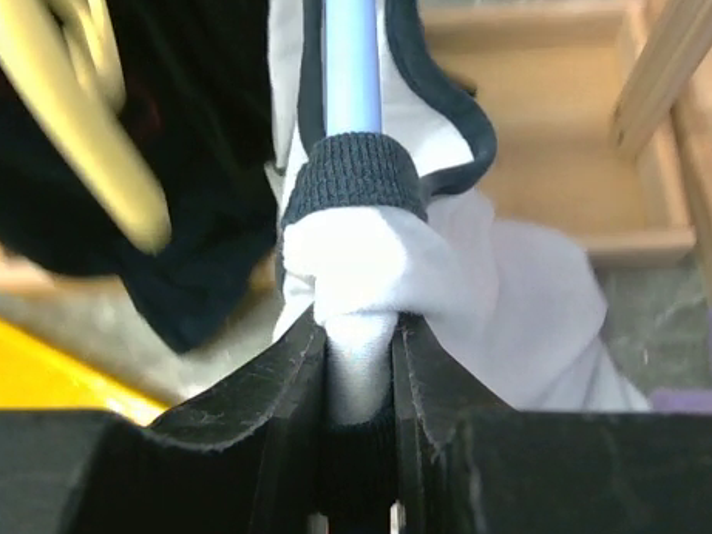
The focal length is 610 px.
Report the depth value at the spot at [184, 94]. Use cm. Answer in JSON.
Answer:
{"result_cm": 31.3}
nearer the camera? the spot at [552, 226] or the spot at [372, 485]
Answer in JSON.
Answer:
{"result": "spot at [372, 485]"}
What's the z-distance of the spot at [683, 247] from the camera? Use cm. Answer in JSON.
Answer:
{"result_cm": 44.6}
Report the depth value at the spot at [44, 280]. Use cm. Answer in JSON.
Answer:
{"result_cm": 50.1}
